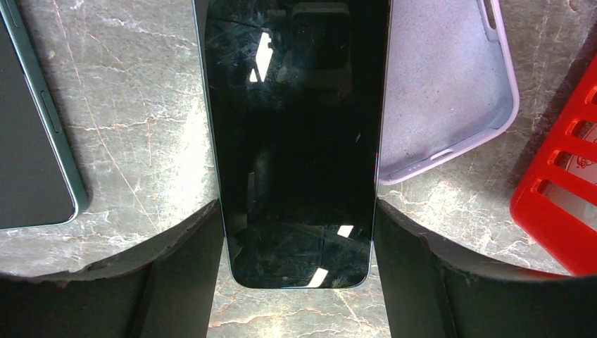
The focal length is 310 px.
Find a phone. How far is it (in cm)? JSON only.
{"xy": [293, 53], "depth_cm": 11.0}
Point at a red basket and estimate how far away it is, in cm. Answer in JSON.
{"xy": [567, 237], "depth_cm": 11.8}
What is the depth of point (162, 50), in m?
0.13
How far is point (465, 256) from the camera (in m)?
0.08
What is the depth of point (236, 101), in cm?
11.7
